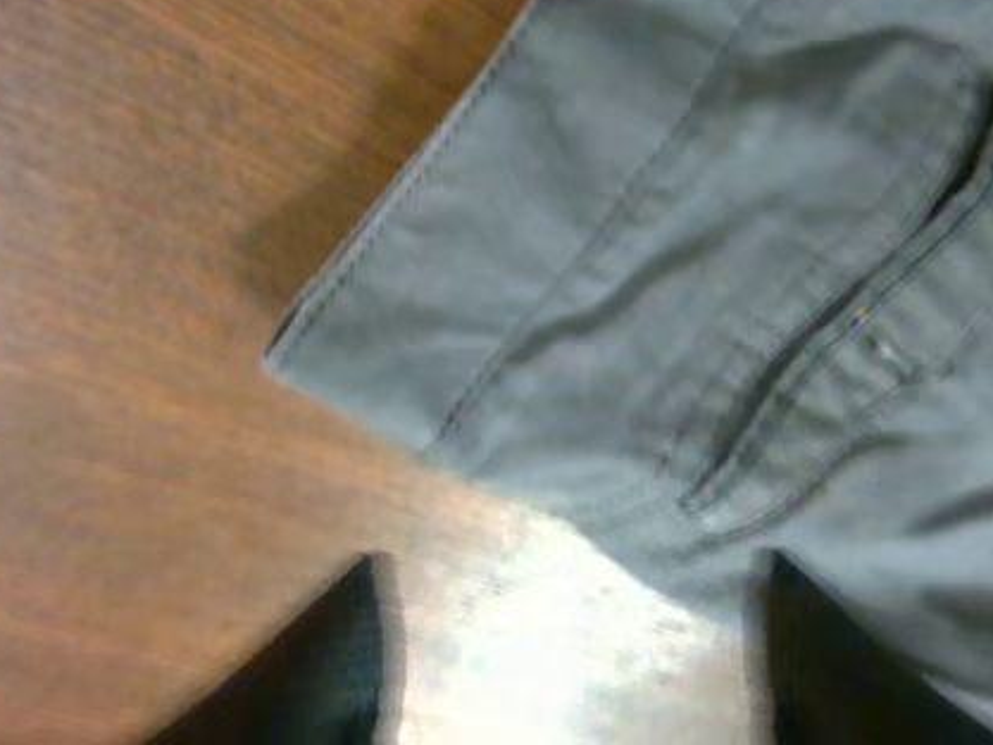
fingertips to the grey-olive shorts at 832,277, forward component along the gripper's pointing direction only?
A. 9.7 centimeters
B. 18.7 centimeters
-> A
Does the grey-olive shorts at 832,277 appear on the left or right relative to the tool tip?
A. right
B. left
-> A
